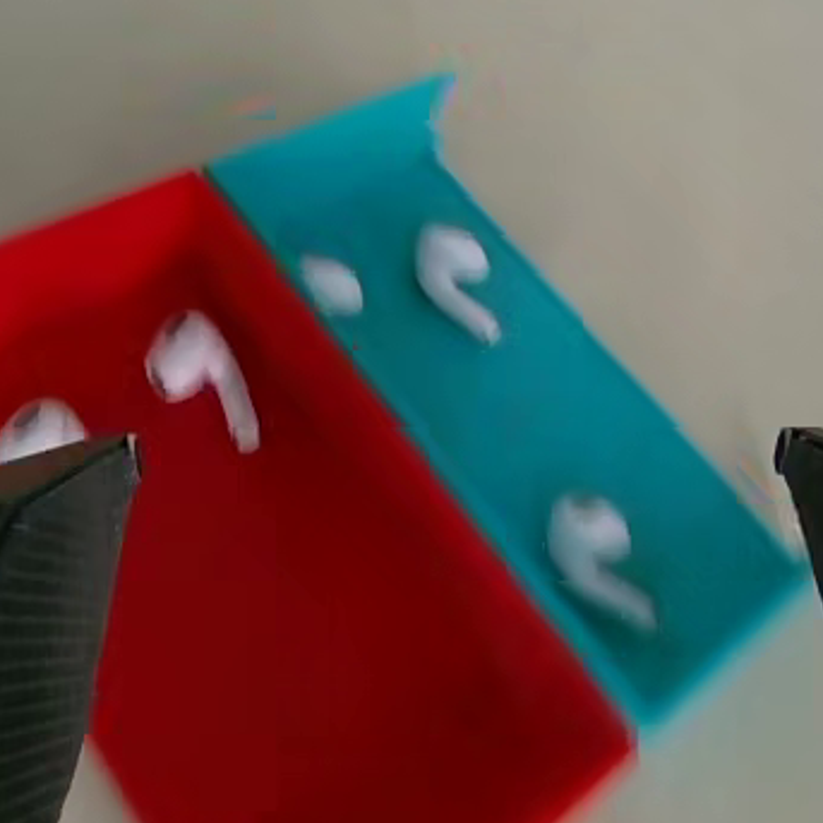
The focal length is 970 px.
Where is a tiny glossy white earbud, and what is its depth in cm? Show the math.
Pixel: (586, 533)
Edge pixels: (573, 495), (614, 618)
Apparent size = sqrt((614 - 573)^2 + (618 - 495)^2) = 130 px
Physical size: about 3.1 cm
Distance = focal length * physical size / apparent size = 970 * 3.1 / 130 = 23.1 cm
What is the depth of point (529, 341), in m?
0.264
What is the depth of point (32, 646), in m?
0.074
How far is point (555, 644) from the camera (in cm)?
18.4
